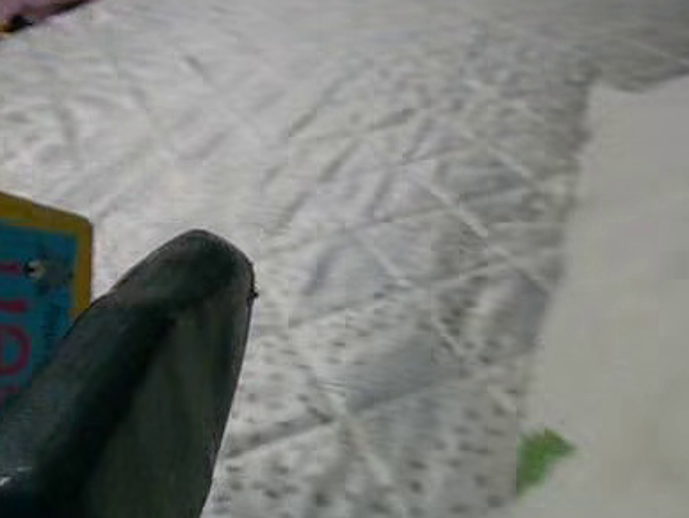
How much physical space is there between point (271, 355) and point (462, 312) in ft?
0.47

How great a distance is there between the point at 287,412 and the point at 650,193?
0.26 metres

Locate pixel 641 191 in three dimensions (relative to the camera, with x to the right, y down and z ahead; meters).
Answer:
(0.179, -0.041, 0.417)

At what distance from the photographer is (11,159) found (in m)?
0.84

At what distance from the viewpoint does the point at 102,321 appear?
74 millimetres

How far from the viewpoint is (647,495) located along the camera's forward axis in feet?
0.83

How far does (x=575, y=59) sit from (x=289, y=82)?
0.39 meters

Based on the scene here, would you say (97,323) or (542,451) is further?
(542,451)

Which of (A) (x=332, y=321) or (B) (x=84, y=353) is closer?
(B) (x=84, y=353)

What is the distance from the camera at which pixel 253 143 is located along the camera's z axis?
81.8cm

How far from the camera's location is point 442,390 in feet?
1.57

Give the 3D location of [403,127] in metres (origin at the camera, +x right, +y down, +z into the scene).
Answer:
(0.068, -0.149, 0.818)

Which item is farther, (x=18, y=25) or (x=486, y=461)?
(x=18, y=25)

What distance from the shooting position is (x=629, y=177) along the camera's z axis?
446 millimetres

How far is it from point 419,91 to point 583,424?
664mm

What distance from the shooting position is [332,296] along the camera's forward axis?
1.877ft

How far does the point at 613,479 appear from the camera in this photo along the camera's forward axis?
26.9cm

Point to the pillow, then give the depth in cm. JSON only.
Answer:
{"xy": [645, 340], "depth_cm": 31.4}
